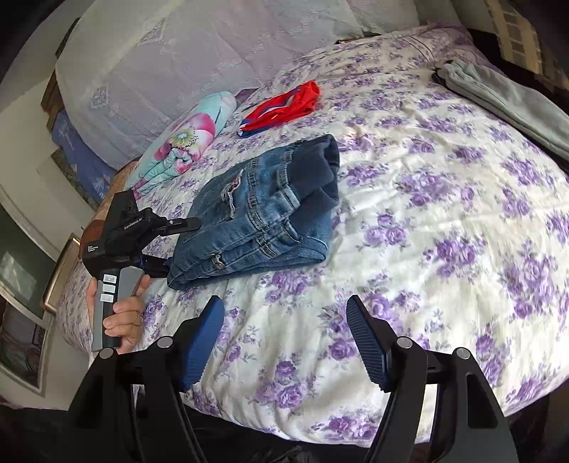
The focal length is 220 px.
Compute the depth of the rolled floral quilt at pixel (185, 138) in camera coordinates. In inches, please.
21.2in.
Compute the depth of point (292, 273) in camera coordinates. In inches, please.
8.5in.
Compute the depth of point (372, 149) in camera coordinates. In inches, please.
11.4in.
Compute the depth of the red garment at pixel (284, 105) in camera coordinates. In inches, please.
20.9in.
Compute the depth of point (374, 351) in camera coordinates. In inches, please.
2.9in.
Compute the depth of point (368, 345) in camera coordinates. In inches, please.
3.2in.
